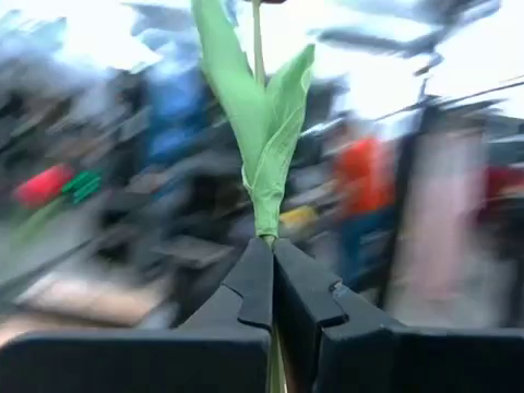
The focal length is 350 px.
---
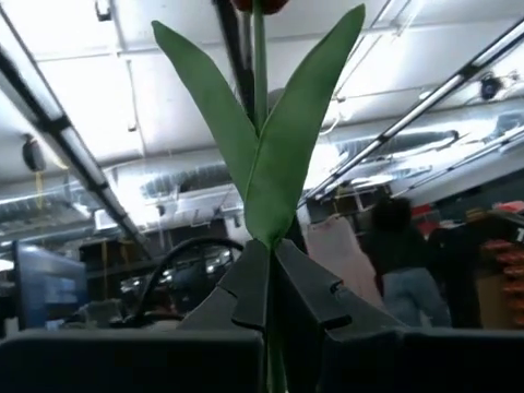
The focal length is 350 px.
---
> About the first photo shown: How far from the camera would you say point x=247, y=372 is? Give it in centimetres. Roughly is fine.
I'd say 4 cm.
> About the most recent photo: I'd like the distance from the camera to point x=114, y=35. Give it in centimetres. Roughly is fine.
242 cm or so.
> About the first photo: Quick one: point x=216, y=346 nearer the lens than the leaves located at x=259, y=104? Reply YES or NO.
YES
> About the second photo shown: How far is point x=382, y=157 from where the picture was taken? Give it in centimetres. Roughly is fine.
That's 527 cm.
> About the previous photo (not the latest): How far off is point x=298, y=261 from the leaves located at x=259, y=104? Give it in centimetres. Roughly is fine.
That's roughly 7 cm.
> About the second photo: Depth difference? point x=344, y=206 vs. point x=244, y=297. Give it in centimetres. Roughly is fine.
Close to 554 cm.
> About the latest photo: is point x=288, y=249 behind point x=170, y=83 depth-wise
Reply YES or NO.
NO
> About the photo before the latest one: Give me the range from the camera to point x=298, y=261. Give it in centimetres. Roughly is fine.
The camera is 9 cm from point x=298, y=261.
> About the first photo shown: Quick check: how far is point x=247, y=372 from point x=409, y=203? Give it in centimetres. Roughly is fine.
Roughly 65 cm.
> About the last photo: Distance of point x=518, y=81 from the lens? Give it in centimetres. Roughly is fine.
Around 456 cm.
